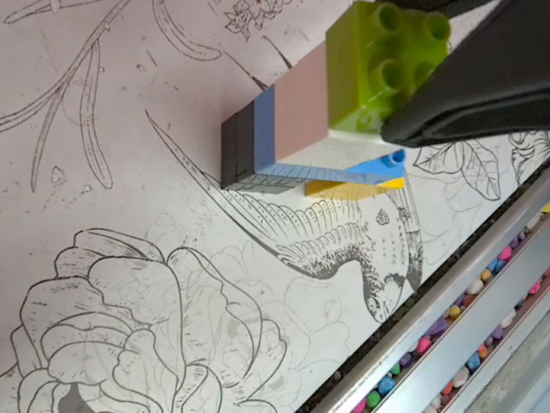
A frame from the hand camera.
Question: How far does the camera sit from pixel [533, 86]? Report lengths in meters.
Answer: 0.111 m

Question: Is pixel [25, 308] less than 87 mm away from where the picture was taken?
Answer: No

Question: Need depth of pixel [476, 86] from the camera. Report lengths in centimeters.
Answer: 12.4 cm

